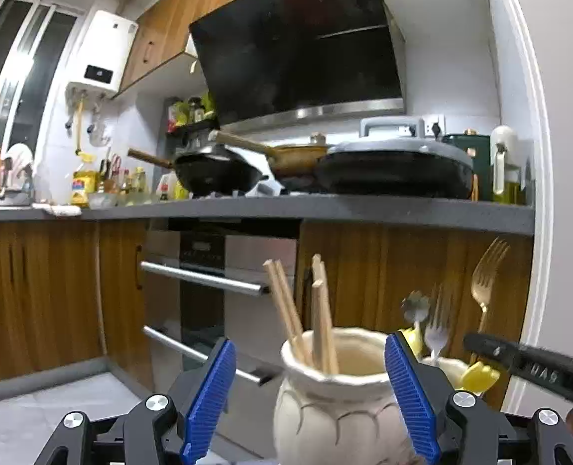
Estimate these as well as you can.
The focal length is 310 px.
What depth does the camera see the point at 473,427 at? Answer in a sentence.

The point at 473,427 is at a depth of 5.6 centimetres.

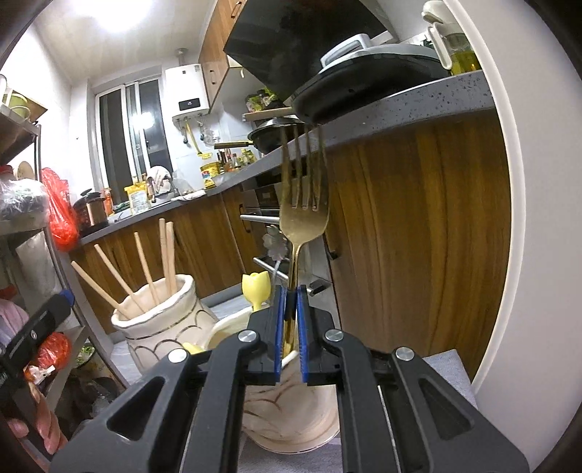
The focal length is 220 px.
What depth does the camera see the point at 383,140 at? Answer in a sentence.

The point at 383,140 is at a depth of 29.9 centimetres.

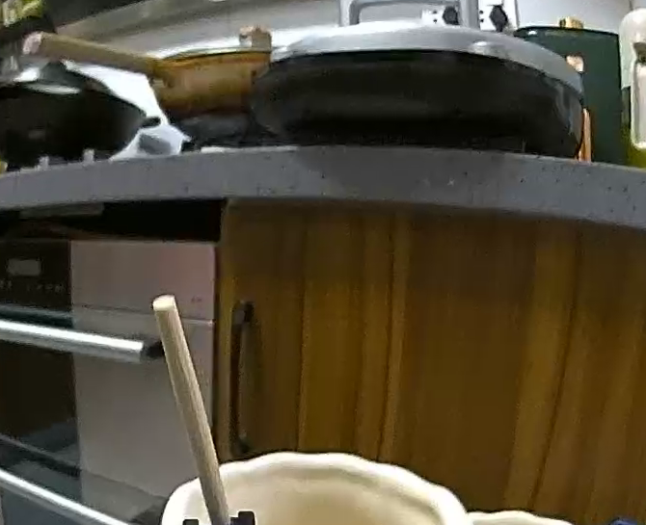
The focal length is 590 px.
What depth does the camera see the point at 637,17 at? Answer in a sentence.

The point at 637,17 is at a depth of 43.6 centimetres.

